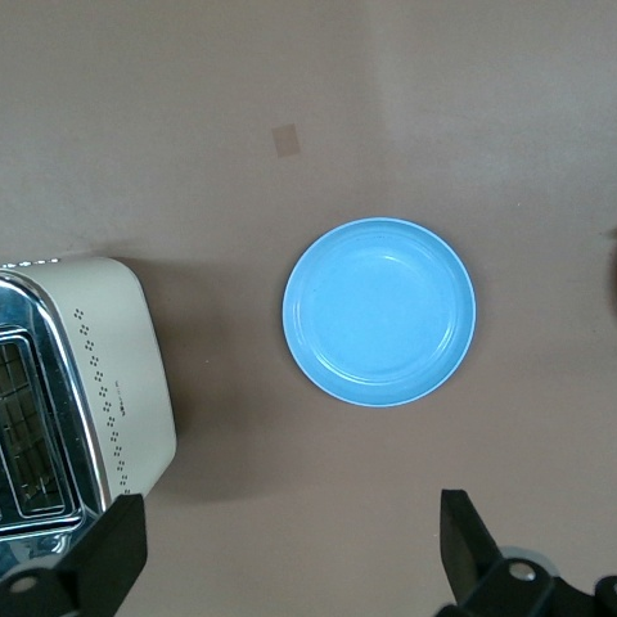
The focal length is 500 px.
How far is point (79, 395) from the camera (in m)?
0.376
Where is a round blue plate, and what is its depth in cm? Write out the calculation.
Location: (379, 298)
Edges: (283, 312), (474, 312)
Apparent size = 474 - 283 = 191 px
True size: about 19.8 cm
Depth = focal length * true size / apparent size = 500 * 19.8 / 191 = 51.8 cm
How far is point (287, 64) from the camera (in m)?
0.496
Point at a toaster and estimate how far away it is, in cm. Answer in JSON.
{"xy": [50, 343], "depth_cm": 36.4}
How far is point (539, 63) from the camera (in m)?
0.490
